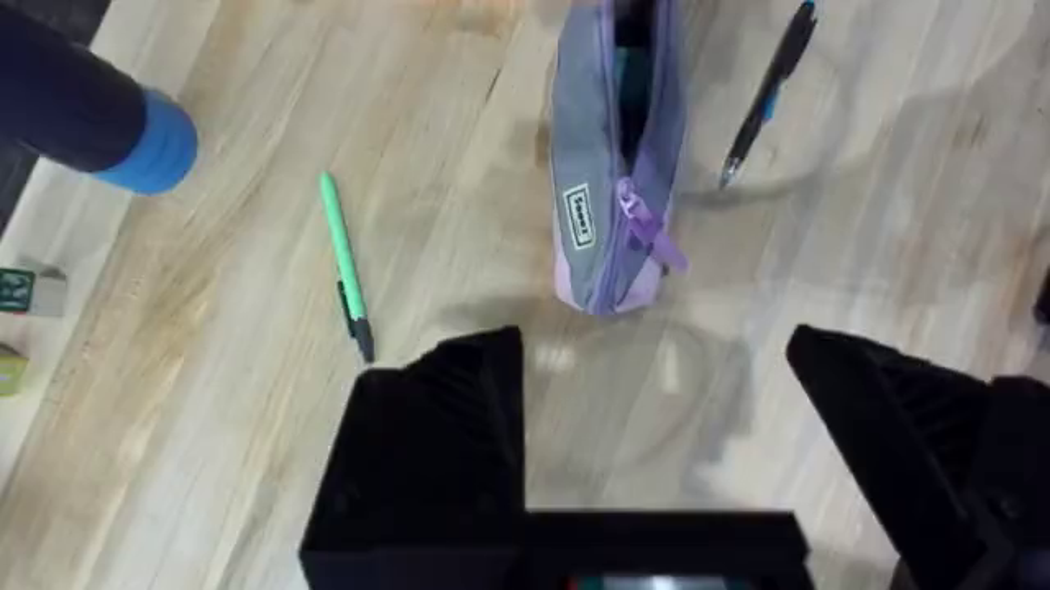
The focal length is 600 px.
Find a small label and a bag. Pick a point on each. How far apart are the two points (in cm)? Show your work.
Small label: at (578, 195), depth ≈ 37.2 cm
Bag: at (617, 105), depth ≈ 34.4 cm
Offset across the image ≈ 5.1 cm
Depth offset = 37.2 − 34.4 = 2.8 cm
Total distance = √(offset across the image² + depth offset²) = √(5.1² + 2.8²) = 5.8 cm
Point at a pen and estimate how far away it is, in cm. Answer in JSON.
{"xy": [804, 23], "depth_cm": 43.0}
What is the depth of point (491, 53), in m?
0.451
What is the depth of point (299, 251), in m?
0.446
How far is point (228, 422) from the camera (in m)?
0.437
